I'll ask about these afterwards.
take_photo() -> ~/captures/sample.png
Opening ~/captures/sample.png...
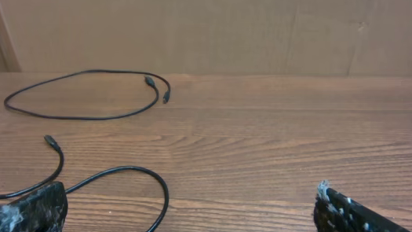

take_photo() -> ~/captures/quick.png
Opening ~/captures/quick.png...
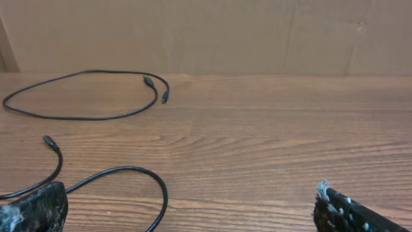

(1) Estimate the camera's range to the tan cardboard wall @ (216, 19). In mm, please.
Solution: 552 millimeters
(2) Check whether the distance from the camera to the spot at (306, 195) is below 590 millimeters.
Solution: yes
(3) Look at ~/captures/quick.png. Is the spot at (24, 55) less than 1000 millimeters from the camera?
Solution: yes
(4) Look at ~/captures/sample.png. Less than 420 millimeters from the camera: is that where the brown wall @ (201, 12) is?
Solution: no
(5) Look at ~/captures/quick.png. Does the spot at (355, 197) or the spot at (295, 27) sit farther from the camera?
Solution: the spot at (295, 27)
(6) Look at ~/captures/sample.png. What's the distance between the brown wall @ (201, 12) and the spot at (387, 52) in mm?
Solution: 426 millimeters
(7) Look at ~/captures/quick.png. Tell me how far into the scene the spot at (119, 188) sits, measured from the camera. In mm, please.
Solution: 315 millimeters
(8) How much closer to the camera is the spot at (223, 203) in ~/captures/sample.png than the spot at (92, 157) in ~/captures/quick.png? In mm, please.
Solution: 64 millimeters
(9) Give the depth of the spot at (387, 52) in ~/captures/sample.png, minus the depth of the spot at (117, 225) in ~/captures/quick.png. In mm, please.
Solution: 308 millimeters
